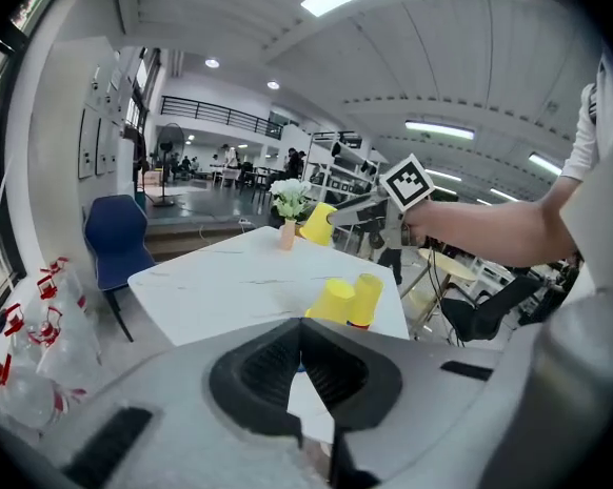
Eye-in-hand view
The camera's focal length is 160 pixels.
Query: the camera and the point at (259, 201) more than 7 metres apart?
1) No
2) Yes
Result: 1
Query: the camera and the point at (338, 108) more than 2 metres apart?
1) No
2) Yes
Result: 2
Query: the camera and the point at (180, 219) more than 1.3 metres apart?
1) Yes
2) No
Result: 1
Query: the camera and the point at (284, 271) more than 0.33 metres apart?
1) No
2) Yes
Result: 2
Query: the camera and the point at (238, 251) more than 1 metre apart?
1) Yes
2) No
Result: 2
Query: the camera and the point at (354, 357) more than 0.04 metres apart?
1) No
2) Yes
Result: 2
